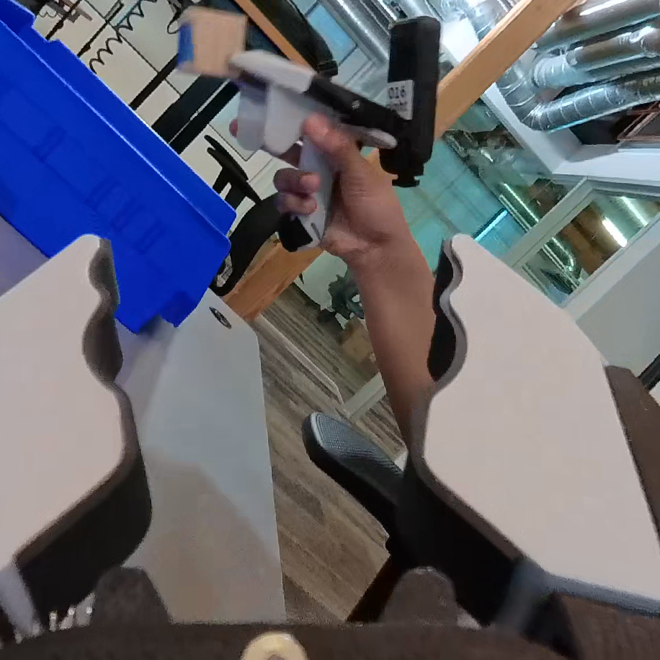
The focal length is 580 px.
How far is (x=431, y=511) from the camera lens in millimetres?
75

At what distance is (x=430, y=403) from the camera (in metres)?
0.085

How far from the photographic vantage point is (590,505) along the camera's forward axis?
0.074m

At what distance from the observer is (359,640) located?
5.6cm

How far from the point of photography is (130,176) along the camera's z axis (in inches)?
14.79

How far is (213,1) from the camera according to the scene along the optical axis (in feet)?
5.494

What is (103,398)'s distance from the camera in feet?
0.265
